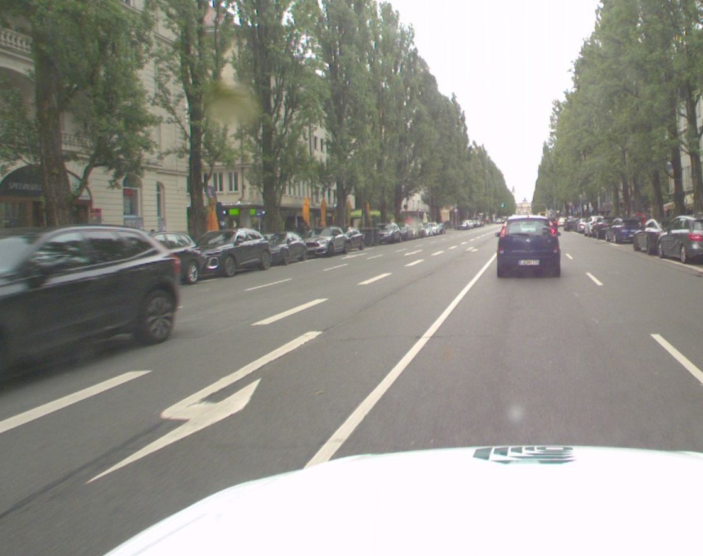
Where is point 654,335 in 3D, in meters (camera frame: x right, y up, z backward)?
(3.79, -0.76, -7.12)

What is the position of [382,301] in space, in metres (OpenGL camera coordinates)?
(0.67, -0.44, -11.84)

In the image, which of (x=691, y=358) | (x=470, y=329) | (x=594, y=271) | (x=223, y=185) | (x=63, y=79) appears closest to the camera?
(x=691, y=358)

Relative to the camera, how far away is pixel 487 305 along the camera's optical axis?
10.5 m

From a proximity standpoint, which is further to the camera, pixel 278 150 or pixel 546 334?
pixel 278 150

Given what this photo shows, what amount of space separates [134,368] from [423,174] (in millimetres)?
70331

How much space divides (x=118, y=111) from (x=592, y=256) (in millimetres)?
17923

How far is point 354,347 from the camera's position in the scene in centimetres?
761

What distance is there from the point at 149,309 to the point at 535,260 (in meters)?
8.78

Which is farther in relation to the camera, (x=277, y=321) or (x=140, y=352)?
(x=277, y=321)

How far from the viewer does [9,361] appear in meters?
7.07

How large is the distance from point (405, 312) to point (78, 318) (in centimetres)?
457

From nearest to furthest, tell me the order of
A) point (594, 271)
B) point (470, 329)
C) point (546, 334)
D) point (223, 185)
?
point (546, 334) → point (470, 329) → point (594, 271) → point (223, 185)

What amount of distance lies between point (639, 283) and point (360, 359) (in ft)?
28.3

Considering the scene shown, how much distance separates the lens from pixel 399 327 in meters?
8.92

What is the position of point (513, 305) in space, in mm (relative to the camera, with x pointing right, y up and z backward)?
(2816, -495, -10365)

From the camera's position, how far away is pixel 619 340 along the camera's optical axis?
23.0 feet

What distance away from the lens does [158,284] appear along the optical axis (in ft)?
30.8

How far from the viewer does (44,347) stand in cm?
755

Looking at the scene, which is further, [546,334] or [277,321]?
[277,321]

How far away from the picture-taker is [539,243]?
14415mm

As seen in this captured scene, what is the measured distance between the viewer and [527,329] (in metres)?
8.17

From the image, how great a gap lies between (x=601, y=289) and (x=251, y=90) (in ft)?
102
